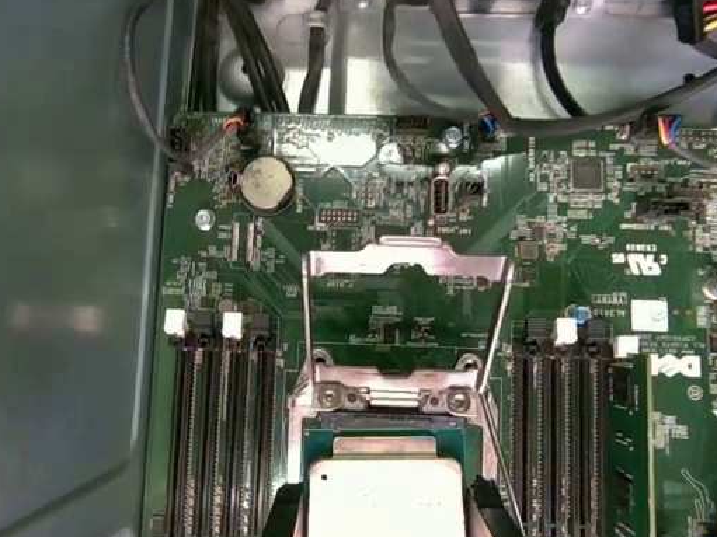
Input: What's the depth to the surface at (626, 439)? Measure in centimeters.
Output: Around 18.4 centimeters.
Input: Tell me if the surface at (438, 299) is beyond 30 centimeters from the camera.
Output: No.
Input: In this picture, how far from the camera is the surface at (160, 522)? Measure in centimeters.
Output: Around 19.8 centimeters.
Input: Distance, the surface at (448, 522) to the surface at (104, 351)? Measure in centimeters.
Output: Around 11.5 centimeters.
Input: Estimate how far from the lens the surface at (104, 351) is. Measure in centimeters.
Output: Around 17.3 centimeters.
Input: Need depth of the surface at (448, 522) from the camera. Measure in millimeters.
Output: Around 147 millimeters.
